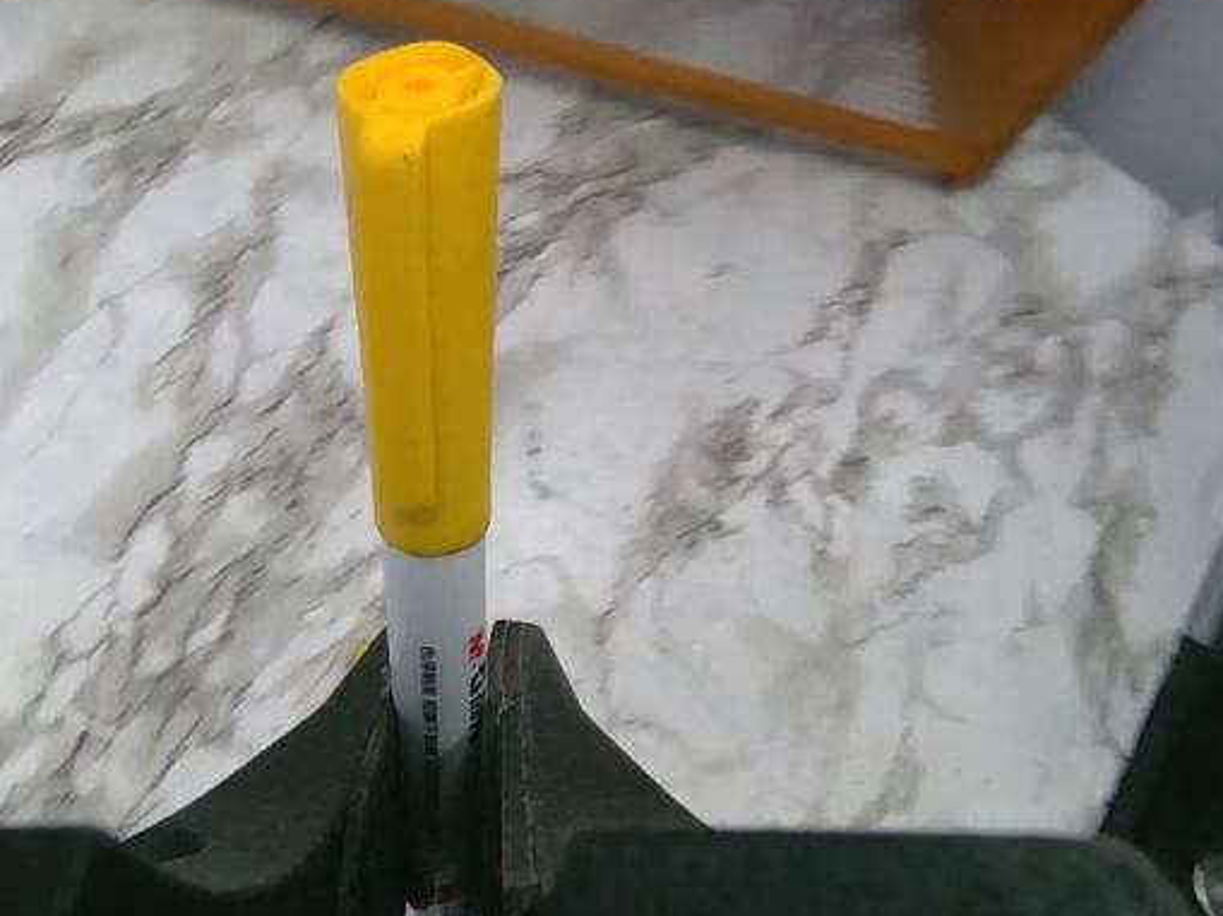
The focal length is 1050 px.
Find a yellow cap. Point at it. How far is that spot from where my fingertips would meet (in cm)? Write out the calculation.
Where the fingertips would meet: pixel (458, 645), depth ≈ 14.9 cm
Yellow cap: pixel (419, 94), depth ≈ 7.4 cm
Ahead = object depth - fingertip depth = 7.4 - 14.9 = -7.5 cm
Right of the fingertips ≈ 0.1 cm
Down from the fingertips ≈ -4.9 cm
Total distance = sqrt(ahead^2 + right^2 + down^2) = sqrt((-7.5)^2 + 0.1^2 + (-4.9)^2) = 9.0 cm
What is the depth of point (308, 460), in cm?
38.4
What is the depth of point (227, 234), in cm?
41.5
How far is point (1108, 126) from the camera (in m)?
0.618
